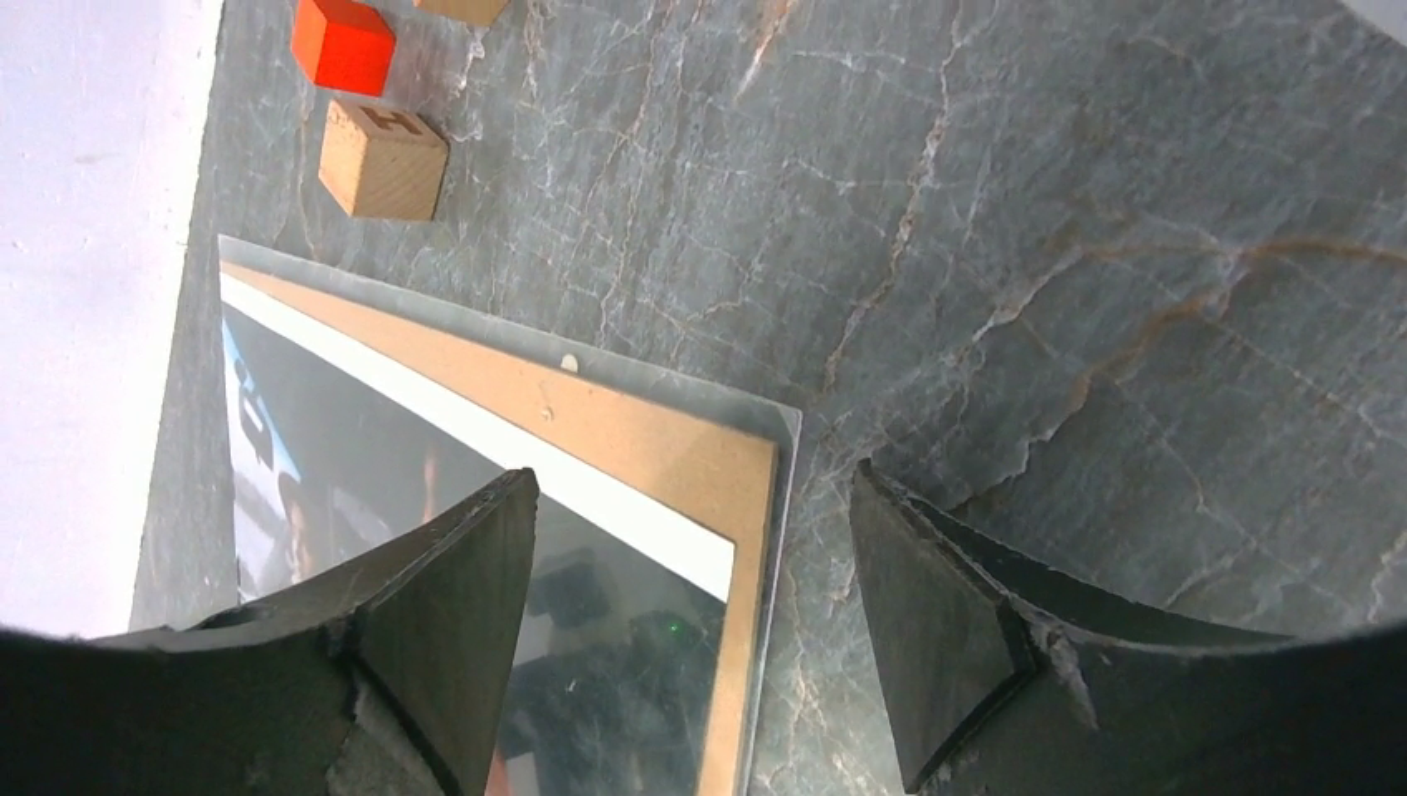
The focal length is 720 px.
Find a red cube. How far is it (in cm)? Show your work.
Position in the image: (344, 40)
Opposite edges: (293, 35), (392, 54)
Apparent span = sqrt((392 - 293)^2 + (54 - 35)^2) = 101 px
True span: about 3.5 cm
Distance from the camera = focal length * true span / apparent span = 720 * 3.5 / 101 = 25.0 cm
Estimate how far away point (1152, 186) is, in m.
0.113
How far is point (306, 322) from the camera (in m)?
0.340
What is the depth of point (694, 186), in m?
0.175
